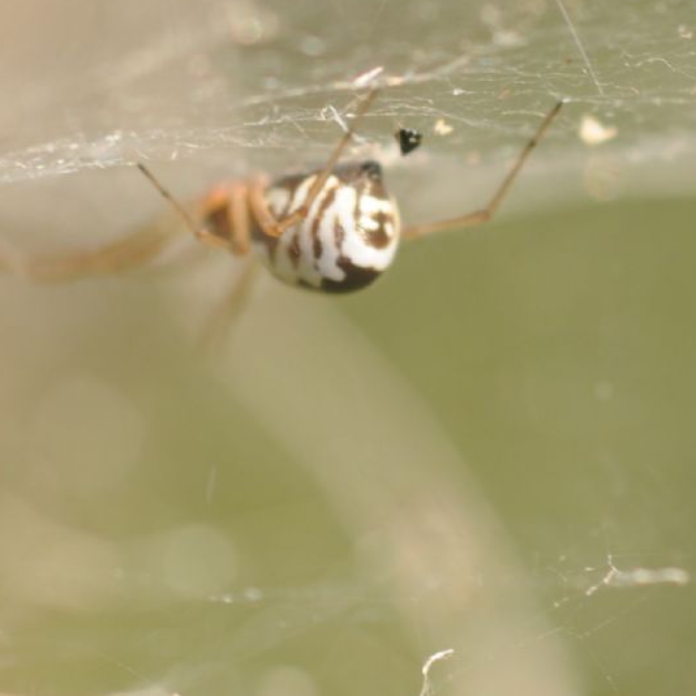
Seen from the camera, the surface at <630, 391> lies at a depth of 2.2 inches.
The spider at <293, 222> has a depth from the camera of 1.8 inches.
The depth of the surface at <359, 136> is 1.8 inches.
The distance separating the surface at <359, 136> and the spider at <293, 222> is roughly 0.1 inches.
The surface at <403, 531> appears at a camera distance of 2.1 inches.
